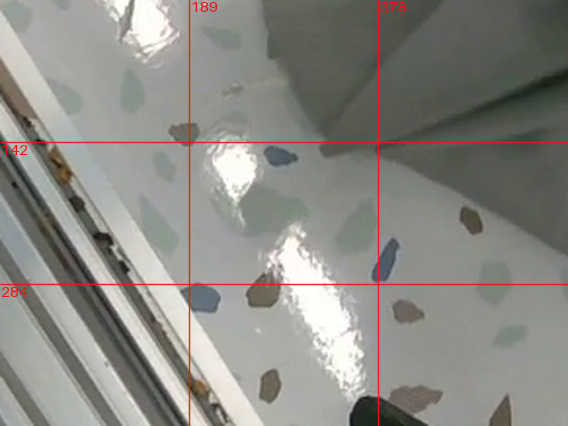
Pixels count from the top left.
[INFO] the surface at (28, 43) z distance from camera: 28 cm
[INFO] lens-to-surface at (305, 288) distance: 28 cm
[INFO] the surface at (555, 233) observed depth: 27 cm
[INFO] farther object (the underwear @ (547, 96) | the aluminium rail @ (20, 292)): the aluminium rail
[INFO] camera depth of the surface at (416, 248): 28 cm
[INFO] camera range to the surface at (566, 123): 26 cm
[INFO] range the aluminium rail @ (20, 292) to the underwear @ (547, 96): 20 cm
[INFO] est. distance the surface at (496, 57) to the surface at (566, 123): 4 cm
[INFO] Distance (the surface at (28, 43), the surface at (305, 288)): 14 cm
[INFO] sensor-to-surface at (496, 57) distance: 24 cm
